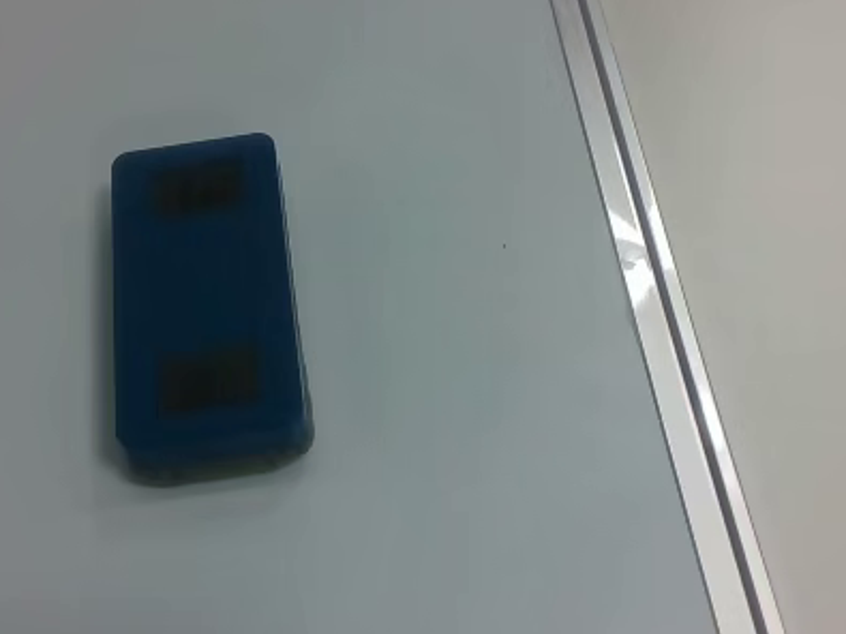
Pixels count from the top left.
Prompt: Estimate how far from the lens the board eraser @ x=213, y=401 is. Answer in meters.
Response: Somewhere near 0.38m.

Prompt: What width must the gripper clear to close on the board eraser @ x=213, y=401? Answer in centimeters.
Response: About 6cm, judging by the image.

